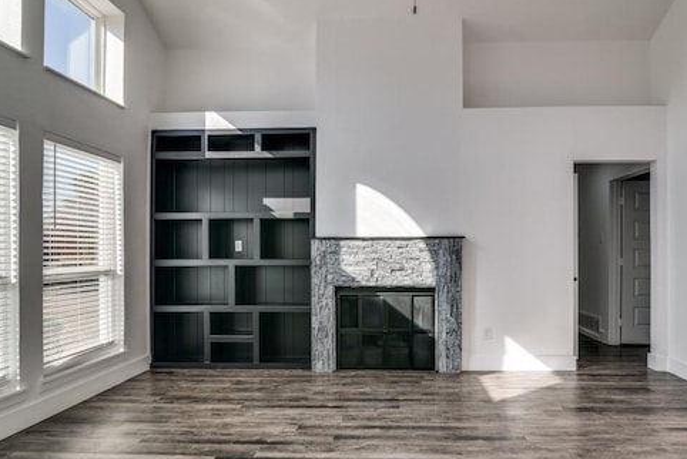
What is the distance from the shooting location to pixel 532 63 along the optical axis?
5.17 m

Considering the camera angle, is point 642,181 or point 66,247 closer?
point 66,247

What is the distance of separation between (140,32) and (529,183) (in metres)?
4.20

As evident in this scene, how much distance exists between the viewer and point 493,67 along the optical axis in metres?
5.22

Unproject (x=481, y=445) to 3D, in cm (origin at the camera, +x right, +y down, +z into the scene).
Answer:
(87, 136, 290)

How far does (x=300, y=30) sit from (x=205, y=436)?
4.05 meters

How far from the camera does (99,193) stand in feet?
14.7

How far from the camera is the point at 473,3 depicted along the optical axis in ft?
15.6

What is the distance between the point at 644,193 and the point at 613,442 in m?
4.08

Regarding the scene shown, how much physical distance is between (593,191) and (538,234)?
2184 millimetres

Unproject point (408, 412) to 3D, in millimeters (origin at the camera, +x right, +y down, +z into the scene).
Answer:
(497, 1394, 3550)

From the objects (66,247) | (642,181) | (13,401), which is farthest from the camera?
(642,181)

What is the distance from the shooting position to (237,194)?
211 inches

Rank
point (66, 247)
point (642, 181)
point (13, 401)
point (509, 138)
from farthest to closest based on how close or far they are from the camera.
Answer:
point (642, 181), point (509, 138), point (66, 247), point (13, 401)

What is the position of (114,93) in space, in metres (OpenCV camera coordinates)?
(-2.14, -1.28, 4.79)

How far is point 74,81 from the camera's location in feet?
13.4

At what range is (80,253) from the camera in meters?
4.21

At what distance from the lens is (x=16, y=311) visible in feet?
11.3

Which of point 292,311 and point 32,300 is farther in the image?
point 292,311

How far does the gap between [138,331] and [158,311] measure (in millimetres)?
271

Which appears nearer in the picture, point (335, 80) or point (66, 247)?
point (66, 247)

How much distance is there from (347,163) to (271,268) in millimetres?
1441

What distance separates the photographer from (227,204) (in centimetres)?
537
